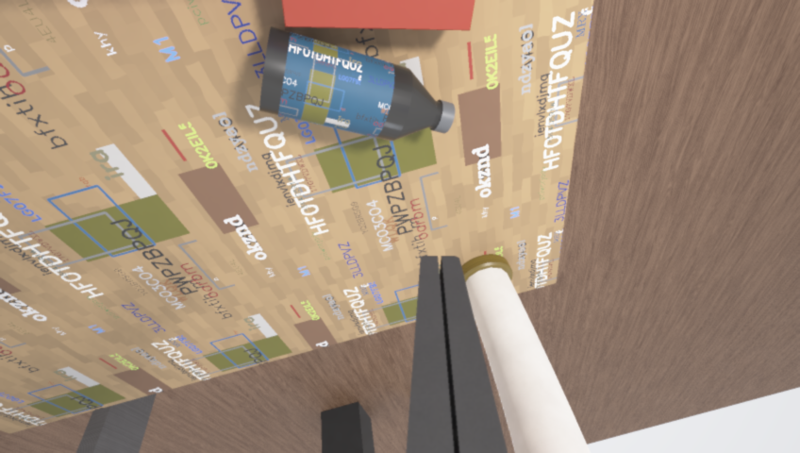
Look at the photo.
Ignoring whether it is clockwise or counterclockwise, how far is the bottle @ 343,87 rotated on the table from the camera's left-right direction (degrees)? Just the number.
20
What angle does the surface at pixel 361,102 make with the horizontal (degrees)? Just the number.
12
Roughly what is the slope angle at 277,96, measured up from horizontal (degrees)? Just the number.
10
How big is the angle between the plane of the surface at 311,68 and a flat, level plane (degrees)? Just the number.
39
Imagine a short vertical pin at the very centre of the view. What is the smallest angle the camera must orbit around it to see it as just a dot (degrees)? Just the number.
44
